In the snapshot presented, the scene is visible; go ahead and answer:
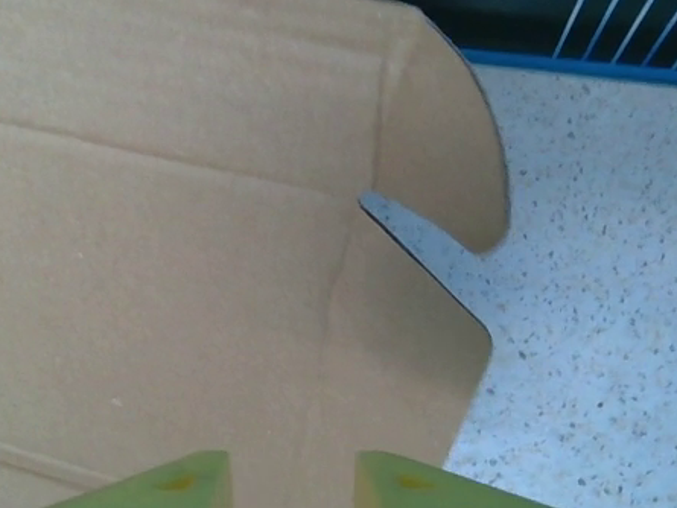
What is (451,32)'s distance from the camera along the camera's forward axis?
0.402 m

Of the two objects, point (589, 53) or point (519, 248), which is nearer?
point (519, 248)

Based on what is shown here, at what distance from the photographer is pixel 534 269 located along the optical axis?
342 millimetres

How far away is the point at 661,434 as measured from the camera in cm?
30.9

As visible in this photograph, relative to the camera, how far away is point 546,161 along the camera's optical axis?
14.44 inches

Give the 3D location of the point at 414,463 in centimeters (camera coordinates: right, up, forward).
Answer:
(1.1, -3.0, 8.5)

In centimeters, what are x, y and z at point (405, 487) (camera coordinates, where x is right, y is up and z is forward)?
(0.8, -3.0, 7.7)

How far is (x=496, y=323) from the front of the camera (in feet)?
1.086

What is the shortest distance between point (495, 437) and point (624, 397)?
0.070 metres

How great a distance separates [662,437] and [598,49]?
0.785ft

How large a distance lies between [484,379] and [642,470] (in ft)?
0.277

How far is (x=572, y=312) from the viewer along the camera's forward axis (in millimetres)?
333

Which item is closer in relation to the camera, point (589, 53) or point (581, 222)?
point (581, 222)

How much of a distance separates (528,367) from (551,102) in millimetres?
167

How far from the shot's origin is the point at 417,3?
0.383m

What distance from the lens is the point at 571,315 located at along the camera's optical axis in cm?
33.2

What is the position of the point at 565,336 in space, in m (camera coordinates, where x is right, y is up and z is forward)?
(0.120, -0.044, 0.328)

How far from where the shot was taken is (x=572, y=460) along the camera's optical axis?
0.305 metres

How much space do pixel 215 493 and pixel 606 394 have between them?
0.288m

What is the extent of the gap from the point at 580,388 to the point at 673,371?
48 mm
